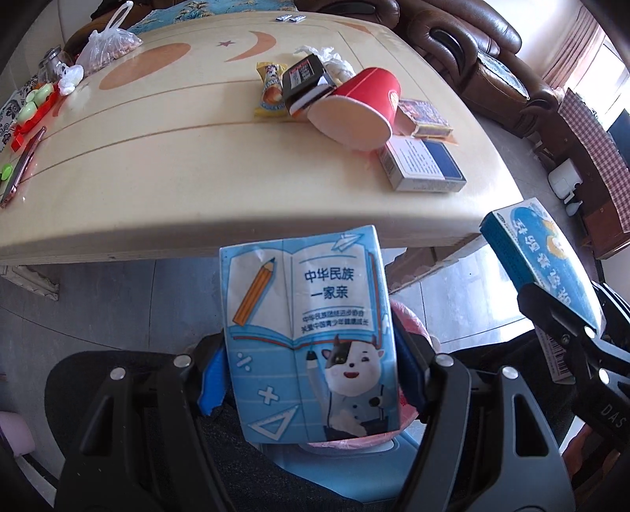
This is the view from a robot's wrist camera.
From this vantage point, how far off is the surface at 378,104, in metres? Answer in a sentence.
The range from the camera to the surface at 378,104 is 0.174m.
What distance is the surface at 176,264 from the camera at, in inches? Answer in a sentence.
From the viewpoint of this photo, the surface at 176,264 is 24.0in away.
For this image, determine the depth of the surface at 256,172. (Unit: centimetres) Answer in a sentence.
The surface at 256,172 sits 19.9cm from the camera.
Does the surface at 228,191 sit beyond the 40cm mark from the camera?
no
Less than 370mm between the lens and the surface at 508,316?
no
